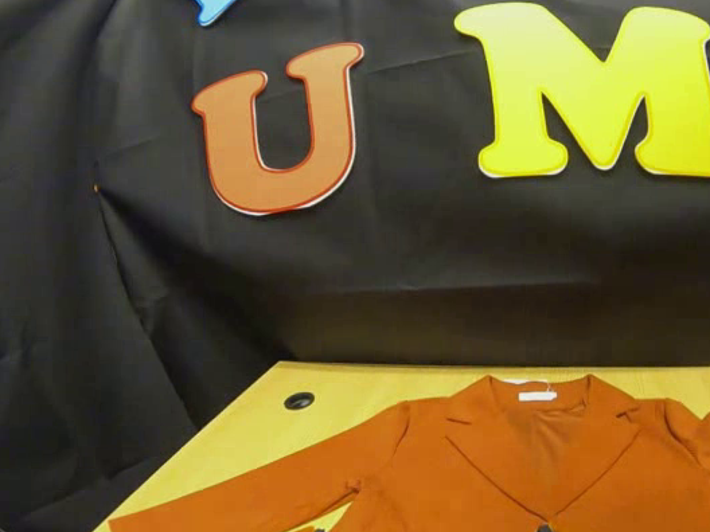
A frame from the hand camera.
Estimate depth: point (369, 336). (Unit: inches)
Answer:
~28 inches
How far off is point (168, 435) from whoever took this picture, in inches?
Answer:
~33 inches
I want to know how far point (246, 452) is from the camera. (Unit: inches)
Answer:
~22 inches
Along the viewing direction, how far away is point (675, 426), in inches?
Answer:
~14 inches
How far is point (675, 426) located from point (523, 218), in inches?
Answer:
~14 inches
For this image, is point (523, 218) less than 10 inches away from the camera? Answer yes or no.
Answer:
No
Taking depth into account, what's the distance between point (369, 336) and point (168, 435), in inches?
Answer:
~21 inches
